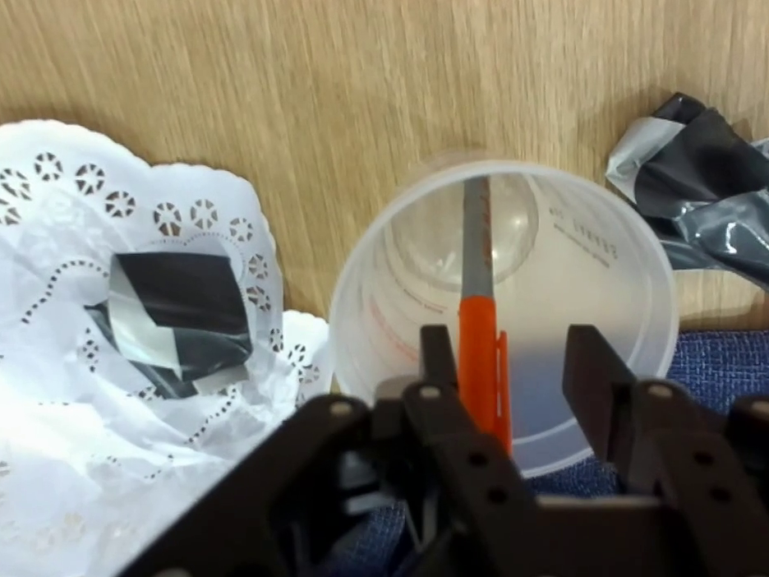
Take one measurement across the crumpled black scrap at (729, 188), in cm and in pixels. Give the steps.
True size ≈ 5.5 cm
Opposite edges: (700, 270), (747, 141)
Apparent size = √((747 − 700)² + (270 − 141)²) = 137 px
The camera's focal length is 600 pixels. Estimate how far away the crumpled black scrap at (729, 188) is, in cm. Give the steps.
Depth = focal length × true size ÷ apparent size = 600 × 5.5 ÷ 137 = 24.1 cm
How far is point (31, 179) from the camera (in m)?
0.249
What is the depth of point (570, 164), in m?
0.247
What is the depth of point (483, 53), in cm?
23.0
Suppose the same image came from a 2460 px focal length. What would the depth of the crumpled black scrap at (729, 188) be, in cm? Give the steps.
Depth = focal length × true size ÷ apparent size = 2460 × 5.5 ÷ 137 = 98.8 cm
